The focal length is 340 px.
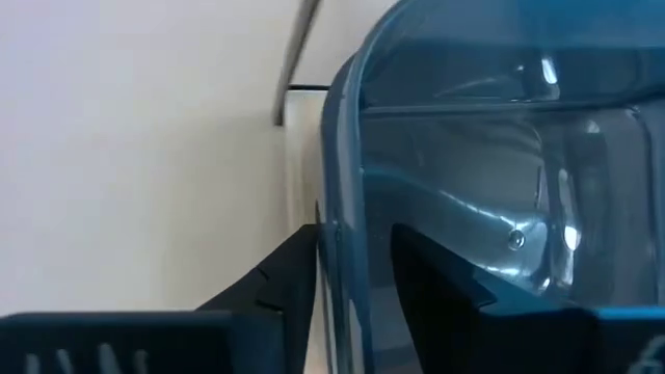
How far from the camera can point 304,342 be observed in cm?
8.2

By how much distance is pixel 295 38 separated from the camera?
0.200 m

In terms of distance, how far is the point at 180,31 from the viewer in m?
0.186

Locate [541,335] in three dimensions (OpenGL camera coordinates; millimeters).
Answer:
(27, -19, -43)

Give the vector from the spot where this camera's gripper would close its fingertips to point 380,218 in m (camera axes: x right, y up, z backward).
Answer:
(0.013, 0.004, -0.057)

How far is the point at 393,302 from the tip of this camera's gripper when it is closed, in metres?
0.064

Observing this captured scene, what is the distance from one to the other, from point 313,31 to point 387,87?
0.245ft

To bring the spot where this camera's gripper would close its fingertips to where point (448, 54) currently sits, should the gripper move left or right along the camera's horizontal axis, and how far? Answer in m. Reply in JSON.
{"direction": "right", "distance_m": 0.041}

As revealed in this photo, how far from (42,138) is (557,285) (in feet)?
0.940

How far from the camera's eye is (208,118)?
0.620ft

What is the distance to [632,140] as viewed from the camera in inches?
7.54

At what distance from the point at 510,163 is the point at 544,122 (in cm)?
3.1

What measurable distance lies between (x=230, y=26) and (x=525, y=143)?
0.582 feet

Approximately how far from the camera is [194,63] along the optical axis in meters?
0.187

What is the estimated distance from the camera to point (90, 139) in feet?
0.576

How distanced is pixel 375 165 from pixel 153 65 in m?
0.132

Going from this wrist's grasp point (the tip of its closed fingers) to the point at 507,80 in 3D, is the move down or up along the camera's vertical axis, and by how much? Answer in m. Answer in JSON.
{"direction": "up", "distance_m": 0.072}

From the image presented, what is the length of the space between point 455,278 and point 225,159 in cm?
15.3

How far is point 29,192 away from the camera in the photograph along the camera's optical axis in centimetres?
16.9

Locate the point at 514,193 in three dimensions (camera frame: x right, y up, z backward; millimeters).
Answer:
(100, -3, -184)

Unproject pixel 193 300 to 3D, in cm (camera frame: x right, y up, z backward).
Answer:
(-7.7, -6.2, -18.8)

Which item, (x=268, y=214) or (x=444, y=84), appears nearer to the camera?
(x=444, y=84)

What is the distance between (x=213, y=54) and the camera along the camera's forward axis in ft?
0.622
